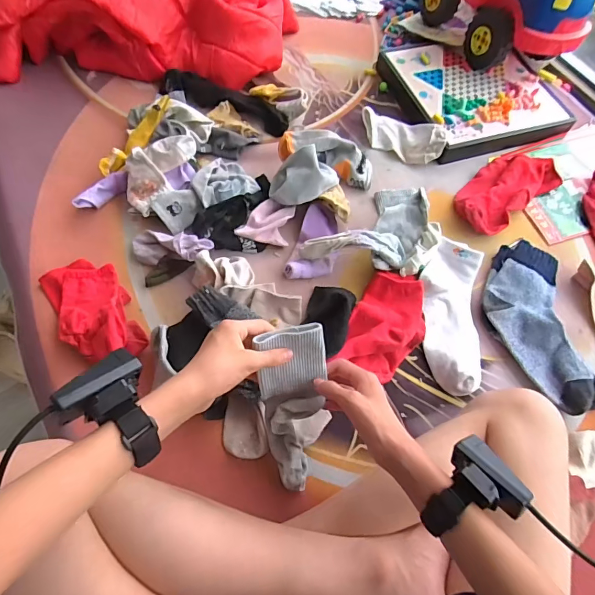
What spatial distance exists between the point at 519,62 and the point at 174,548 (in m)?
1.025

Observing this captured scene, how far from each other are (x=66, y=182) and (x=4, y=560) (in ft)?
1.977

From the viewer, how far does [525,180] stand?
0.727 metres

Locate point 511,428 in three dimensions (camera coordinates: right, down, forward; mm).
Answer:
(243, 148, 461)

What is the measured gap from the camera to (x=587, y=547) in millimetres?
487

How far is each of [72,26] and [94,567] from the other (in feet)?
2.884

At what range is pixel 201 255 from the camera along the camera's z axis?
0.592 meters

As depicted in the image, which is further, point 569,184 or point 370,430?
point 569,184

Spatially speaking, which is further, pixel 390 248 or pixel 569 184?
pixel 569 184

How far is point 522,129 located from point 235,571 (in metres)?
0.851

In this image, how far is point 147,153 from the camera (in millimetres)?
653

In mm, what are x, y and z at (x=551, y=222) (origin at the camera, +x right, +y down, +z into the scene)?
(441, -129, 706)

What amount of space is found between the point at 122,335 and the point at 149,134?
0.373 metres

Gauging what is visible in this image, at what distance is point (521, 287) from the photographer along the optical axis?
62.9cm

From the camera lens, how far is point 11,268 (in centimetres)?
63.0

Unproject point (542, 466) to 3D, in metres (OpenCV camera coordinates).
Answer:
(0.265, 0.183, 0.440)

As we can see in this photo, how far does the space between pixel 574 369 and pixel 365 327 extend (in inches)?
11.54

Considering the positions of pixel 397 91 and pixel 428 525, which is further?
pixel 397 91

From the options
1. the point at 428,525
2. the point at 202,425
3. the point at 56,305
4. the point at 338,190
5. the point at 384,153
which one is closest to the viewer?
the point at 428,525

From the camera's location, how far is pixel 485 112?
765 mm

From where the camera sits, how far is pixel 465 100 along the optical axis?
2.559ft

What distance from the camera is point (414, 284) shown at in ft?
1.983

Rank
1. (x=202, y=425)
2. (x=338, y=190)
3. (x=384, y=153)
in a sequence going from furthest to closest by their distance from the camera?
(x=384, y=153) > (x=338, y=190) > (x=202, y=425)
